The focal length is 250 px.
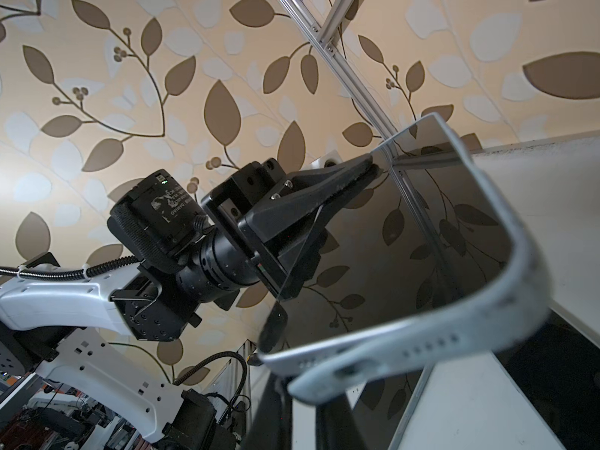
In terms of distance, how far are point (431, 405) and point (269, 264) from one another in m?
0.265

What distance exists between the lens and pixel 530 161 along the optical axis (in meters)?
0.419

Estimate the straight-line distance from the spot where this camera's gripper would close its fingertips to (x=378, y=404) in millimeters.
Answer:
301

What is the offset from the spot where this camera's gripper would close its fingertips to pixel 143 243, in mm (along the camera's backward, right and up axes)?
(-117, -131, 34)

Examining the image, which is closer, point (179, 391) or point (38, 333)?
point (38, 333)

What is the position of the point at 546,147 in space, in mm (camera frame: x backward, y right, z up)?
(-412, 412, 122)

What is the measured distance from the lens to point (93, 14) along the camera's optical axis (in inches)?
23.35

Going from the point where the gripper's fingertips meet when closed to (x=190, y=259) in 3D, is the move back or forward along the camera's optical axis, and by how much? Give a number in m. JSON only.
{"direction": "forward", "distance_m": 0.126}

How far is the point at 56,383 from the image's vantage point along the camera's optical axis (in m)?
0.350

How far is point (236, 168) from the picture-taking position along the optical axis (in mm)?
709

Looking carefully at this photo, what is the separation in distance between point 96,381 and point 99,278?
19.7 cm

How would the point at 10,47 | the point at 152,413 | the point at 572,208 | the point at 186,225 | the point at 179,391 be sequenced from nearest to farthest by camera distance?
the point at 186,225
the point at 572,208
the point at 152,413
the point at 179,391
the point at 10,47

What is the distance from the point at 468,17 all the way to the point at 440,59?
8.9cm

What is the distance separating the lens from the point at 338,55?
2.299ft

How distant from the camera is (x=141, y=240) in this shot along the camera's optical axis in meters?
0.212

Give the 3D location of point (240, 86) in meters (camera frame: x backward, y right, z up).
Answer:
(-0.683, -0.162, 0.355)

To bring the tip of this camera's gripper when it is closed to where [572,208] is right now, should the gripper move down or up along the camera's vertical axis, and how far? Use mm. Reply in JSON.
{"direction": "up", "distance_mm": 68}

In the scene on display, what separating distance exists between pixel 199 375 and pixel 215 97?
745 mm

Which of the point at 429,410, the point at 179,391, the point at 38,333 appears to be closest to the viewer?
the point at 429,410

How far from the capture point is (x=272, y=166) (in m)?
0.203

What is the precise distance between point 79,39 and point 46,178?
0.317 m

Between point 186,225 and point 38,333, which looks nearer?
point 186,225

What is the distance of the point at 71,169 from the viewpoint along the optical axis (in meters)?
0.625

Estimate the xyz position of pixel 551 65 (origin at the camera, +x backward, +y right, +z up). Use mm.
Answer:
(-364, 375, 223)

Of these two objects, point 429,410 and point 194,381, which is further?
point 194,381

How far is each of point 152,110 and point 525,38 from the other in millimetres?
767

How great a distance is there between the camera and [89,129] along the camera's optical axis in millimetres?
622
